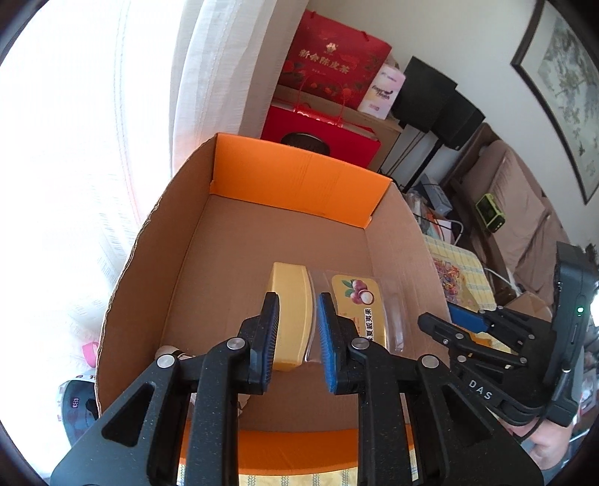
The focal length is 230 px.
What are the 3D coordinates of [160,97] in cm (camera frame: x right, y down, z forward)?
(-12.0, -12.6, 14.8)

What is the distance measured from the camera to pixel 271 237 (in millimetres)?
287

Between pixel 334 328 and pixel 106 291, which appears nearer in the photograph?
pixel 334 328

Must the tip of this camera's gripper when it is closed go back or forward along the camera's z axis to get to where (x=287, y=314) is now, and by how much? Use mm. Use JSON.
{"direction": "forward", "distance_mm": 36}

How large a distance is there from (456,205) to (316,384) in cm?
99.6

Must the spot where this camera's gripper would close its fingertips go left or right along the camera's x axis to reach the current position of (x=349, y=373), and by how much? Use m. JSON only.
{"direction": "right", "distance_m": 0.018}

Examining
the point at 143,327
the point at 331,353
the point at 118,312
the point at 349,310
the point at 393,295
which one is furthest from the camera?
the point at 393,295

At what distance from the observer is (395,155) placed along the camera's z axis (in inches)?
36.98

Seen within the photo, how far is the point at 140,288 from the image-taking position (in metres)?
0.136

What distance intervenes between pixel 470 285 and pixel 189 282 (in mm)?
500

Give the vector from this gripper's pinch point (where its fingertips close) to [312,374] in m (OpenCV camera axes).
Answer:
(0.014, 0.093, 0.067)

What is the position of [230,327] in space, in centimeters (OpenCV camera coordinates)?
(-6.5, 8.2, 20.6)

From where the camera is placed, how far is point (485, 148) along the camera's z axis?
0.772 m

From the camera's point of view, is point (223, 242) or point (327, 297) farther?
point (223, 242)

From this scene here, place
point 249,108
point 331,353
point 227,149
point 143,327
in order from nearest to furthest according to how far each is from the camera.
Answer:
point 331,353
point 143,327
point 227,149
point 249,108

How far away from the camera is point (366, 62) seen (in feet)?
1.317

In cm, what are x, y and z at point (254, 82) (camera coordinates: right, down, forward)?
(-6.0, -22.4, 26.5)

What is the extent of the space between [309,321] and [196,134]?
8.53 inches

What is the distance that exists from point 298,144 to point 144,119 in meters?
0.392

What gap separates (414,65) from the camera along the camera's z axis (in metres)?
0.502

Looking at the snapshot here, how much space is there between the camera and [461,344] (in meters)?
0.128

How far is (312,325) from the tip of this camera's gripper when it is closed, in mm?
47

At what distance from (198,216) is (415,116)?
2.301ft

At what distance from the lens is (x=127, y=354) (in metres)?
0.110

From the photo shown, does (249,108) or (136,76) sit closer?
(136,76)

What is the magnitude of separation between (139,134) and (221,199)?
0.156m

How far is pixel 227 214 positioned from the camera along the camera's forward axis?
11.38 inches
